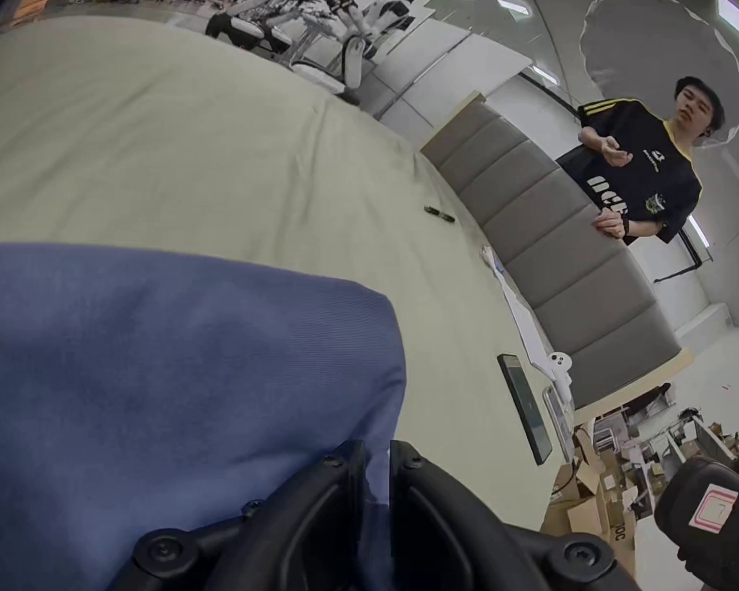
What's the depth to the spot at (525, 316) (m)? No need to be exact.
0.61

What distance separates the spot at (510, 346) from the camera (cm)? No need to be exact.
42

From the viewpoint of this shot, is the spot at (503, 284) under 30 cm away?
Nope

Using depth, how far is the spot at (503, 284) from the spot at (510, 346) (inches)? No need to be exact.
10

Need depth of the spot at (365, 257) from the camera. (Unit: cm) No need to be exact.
25

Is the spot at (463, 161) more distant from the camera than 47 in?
Nope

